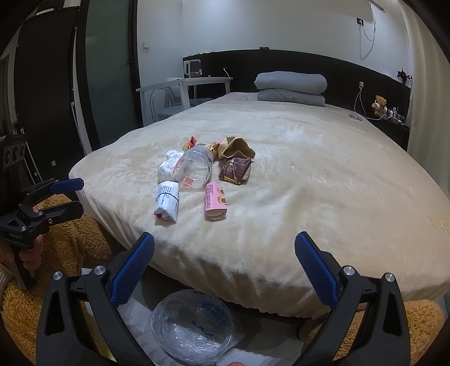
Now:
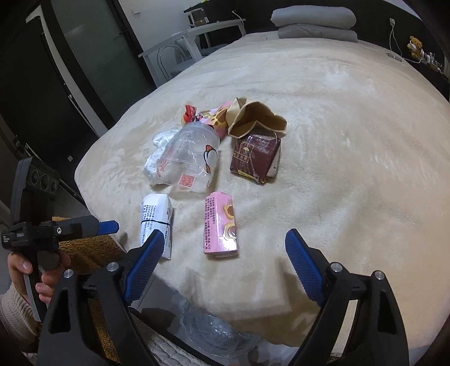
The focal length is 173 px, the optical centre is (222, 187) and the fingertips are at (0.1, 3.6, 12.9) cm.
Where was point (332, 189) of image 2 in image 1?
[280, 186]
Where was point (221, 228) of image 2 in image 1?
[217, 198]
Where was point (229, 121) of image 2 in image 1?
[220, 150]
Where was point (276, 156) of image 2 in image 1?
[248, 169]
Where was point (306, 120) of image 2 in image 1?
[268, 155]
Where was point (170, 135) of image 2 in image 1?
[180, 152]
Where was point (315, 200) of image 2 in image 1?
[271, 192]
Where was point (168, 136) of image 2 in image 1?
[178, 152]
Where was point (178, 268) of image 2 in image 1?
[182, 229]
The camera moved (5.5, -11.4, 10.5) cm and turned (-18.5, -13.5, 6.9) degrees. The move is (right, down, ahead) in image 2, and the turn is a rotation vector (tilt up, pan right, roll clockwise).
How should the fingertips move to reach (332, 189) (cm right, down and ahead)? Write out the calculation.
In image 1: (280, 186)
Lens distortion: large, but it mostly cancels out here
Without the rotation = (280, 186) rotated by (18.5, 13.5, -6.9) degrees = (332, 113)
Parallax in y = 113 − 189 = -76 px
Pixels from centre = 113 − 187 = -74 px
Depth = (focal length × move down − pixels from centre × move ahead) / parallax = (173 × (-11.4) − (-74) × 10.5) / (-76) = (-1972.2 − (-777)) / (-76) = -1195.2 / (-76) = 15.7 cm
Right of the camera ≈ 11.7 cm
Down from the camera ≈ 0.2 cm
Offset = (right, down, depth) − fingertips = (11.7, 0.2, 15.7) − (0.1, 3.6, 12.9) = (11.6, -3.4, 2.8) cm
Between the fingers? no
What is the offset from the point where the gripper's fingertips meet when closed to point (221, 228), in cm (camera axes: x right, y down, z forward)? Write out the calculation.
In image 1: (217, 198)
Lens distortion: small
Without the rotation = (217, 198) rotated by (18.5, 13.5, -6.9) degrees = (257, 139)
Parallax in y = 139 − 228 = -89 px
Pixels from centre = 139 − 187 = -48 px
Depth = (focal length × move down − pixels from centre × move ahead) / parallax = (173 × (-11.4) − (-48) × 10.5) / (-89) = (-1972.2 − (-504)) / (-89) = -1468.2 / (-89) = 16.5 cm
Right of the camera ≈ -0.1 cm
Down from the camera ≈ 4.1 cm
Offset = (right, down, depth) − fingertips = (-0.1, 4.1, 16.5) − (0.1, 3.6, 12.9) = (-0.2, 0.5, 3.6) cm
Between the fingers? no
